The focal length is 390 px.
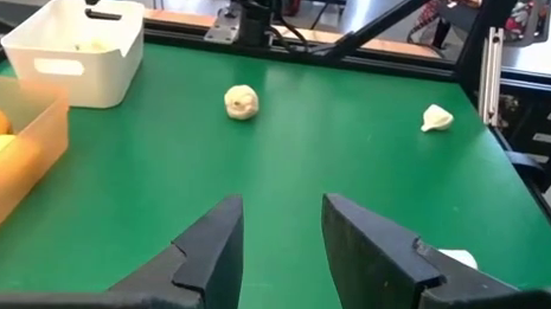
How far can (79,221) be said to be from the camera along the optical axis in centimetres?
33.8

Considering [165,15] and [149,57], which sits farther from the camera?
[165,15]

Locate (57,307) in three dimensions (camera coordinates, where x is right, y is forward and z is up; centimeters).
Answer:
(-2.0, 3.3, -1.4)

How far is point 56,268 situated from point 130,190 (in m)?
0.103

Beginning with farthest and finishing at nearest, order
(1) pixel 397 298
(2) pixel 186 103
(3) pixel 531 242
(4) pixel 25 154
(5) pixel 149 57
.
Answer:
(5) pixel 149 57 > (2) pixel 186 103 > (3) pixel 531 242 > (4) pixel 25 154 > (1) pixel 397 298

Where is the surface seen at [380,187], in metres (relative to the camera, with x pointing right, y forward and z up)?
(0.114, 0.430, -0.036)

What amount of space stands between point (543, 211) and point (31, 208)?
523mm

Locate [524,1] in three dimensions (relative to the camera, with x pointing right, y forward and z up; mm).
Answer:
(1566, 2519, 966)

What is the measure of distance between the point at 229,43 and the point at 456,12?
2730 millimetres

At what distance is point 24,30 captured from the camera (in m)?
0.465

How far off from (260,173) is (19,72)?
1.036 ft

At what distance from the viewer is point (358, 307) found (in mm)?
83

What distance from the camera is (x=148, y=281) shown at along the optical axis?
0.059m

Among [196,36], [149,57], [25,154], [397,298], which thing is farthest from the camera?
[196,36]

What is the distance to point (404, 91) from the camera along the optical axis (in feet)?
2.052

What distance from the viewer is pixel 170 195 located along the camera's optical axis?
379 millimetres

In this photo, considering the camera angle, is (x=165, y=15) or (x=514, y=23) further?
(x=514, y=23)

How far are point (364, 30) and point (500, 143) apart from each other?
0.263 meters

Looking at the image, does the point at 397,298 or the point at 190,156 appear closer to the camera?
the point at 397,298

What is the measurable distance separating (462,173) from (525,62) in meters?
3.064

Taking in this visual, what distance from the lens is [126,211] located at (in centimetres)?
35.5

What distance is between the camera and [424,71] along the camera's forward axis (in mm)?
669

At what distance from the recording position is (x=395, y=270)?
0.066 m
